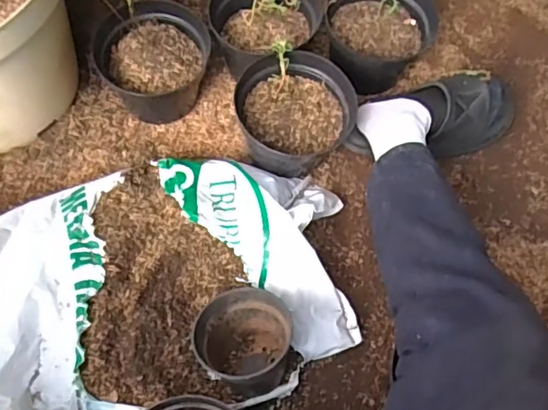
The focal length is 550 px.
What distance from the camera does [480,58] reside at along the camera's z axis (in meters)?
0.99

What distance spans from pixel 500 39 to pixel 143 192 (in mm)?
694

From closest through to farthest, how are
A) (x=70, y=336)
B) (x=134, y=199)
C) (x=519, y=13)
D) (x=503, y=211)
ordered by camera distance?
(x=70, y=336) → (x=134, y=199) → (x=503, y=211) → (x=519, y=13)

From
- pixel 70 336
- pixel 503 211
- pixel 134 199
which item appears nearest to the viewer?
pixel 70 336

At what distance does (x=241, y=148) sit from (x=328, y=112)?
0.16m

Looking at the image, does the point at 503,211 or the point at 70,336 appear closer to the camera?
the point at 70,336

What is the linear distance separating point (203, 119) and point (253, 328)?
36.0cm

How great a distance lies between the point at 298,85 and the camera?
32.95 inches

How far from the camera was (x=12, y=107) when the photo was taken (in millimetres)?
774

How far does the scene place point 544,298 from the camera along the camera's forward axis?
0.83 meters

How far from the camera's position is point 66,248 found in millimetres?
749

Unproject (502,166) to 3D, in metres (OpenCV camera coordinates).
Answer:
(0.372, -0.062, 0.913)

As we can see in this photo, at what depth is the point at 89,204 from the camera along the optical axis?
77.6 centimetres

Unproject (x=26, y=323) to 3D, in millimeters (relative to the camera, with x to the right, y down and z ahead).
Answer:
(-320, 153, 691)

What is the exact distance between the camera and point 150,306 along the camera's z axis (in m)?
0.73

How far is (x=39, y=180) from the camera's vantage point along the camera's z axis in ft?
2.81

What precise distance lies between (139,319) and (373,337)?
1.092 feet

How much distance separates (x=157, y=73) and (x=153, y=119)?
0.316 feet

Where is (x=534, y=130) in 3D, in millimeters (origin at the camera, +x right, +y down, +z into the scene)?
(438, -124, 945)

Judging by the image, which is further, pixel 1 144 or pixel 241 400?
pixel 1 144

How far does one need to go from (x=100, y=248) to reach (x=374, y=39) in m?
0.52

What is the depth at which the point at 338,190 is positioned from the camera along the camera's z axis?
877mm
